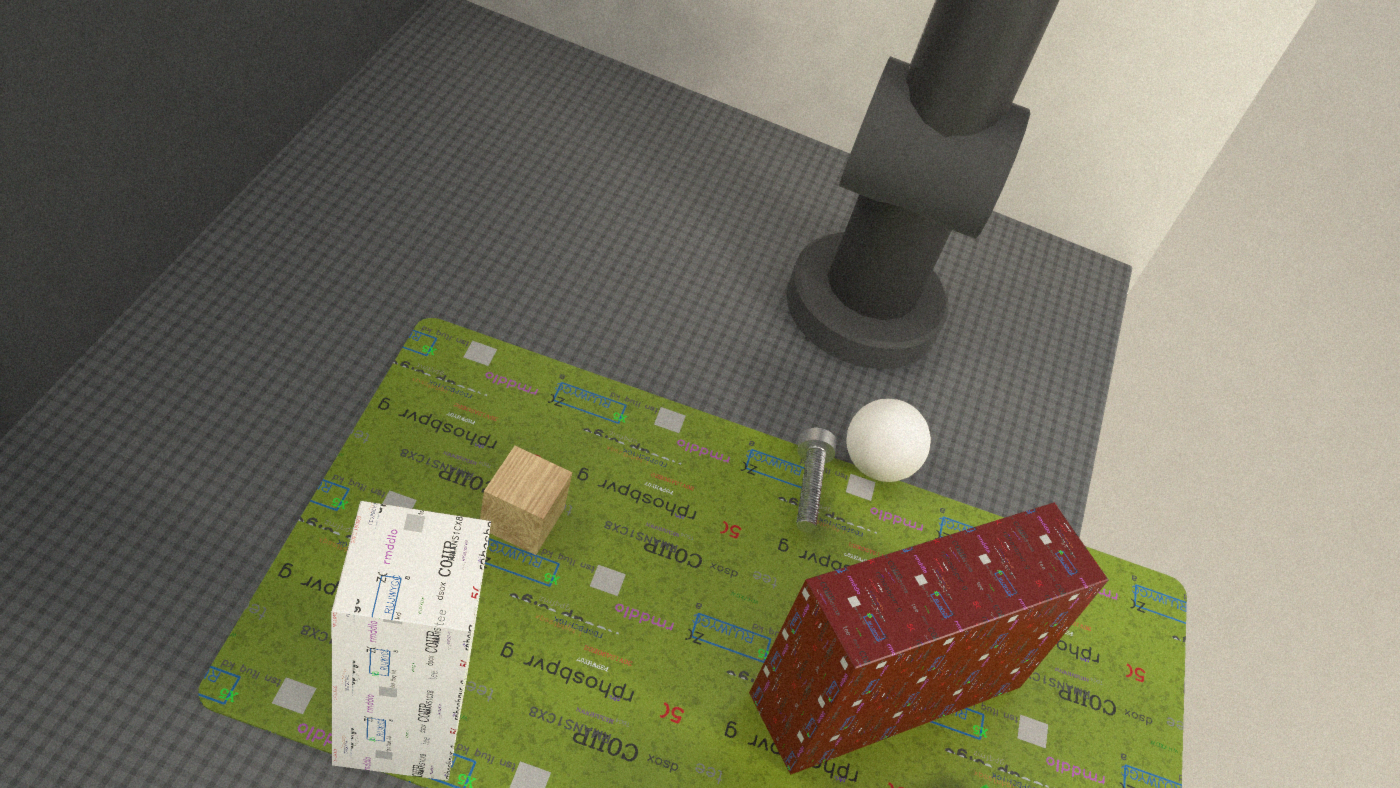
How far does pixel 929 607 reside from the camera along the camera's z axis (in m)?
0.832

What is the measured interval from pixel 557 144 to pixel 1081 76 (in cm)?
48.8

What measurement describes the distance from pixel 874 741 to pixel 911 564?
0.158 m

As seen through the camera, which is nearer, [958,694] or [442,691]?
[442,691]

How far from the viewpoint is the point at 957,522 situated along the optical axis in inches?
42.47

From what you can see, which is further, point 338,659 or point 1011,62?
point 1011,62

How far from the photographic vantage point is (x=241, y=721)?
2.806 ft

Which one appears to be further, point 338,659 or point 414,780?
point 414,780

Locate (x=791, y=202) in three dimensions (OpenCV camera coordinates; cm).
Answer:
(8.8, -18.5, 129.1)

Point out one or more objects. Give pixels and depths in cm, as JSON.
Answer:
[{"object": "bolt", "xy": [815, 458], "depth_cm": 106.1}]

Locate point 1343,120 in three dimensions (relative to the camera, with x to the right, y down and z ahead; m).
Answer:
(1.356, -0.576, 2.821)

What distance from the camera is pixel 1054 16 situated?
118.4 cm

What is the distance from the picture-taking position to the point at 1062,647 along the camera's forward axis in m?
1.022

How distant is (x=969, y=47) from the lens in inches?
38.16

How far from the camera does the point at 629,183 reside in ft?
4.134

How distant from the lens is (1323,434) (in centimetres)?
219.0

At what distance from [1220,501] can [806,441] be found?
121.6 cm

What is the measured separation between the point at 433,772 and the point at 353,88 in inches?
27.22
